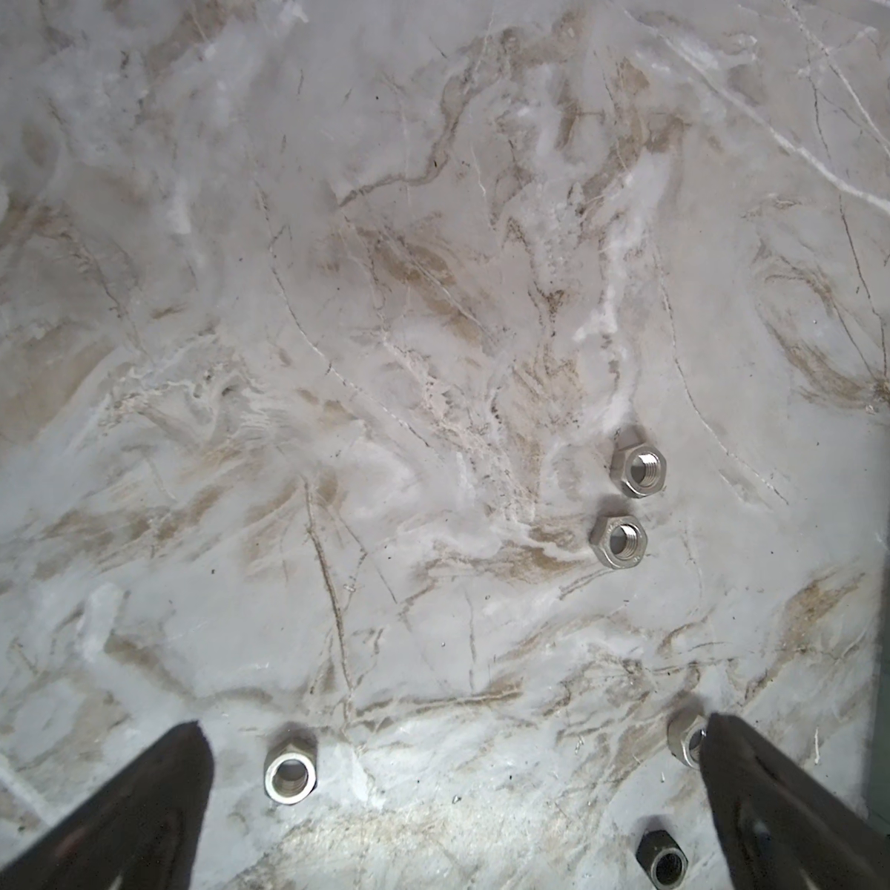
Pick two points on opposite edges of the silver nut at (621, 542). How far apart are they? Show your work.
Physical size: about 3.0 cm
Edge pixels: (589, 542), (647, 542)
Apparent size = 647 - 589 = 58 px
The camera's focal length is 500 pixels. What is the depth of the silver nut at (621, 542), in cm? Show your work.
Depth = focal length * physical size / apparent size = 500 * 3.0 / 58 = 25.9 cm
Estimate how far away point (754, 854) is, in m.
0.081
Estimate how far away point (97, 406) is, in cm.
20.7
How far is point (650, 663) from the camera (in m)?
0.259
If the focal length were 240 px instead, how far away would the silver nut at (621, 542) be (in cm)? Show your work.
Depth = focal length * physical size / apparent size = 240 * 3.0 / 58 = 12.4 cm
